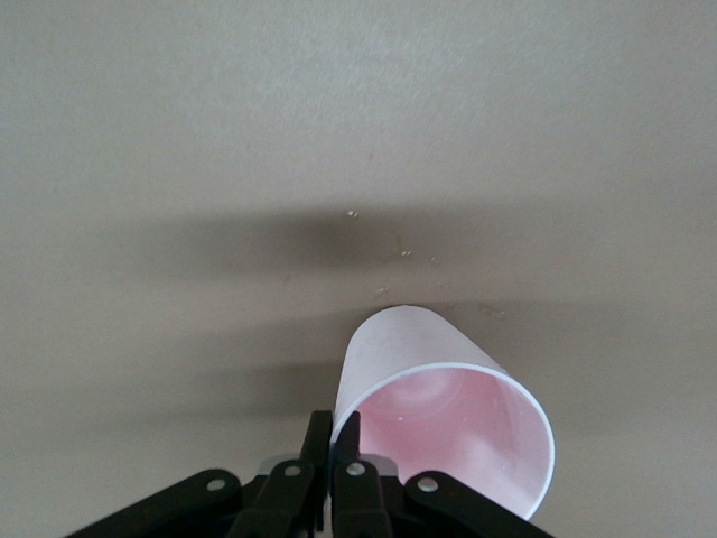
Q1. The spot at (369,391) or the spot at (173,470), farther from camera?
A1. The spot at (173,470).

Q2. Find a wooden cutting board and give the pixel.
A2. Not found.

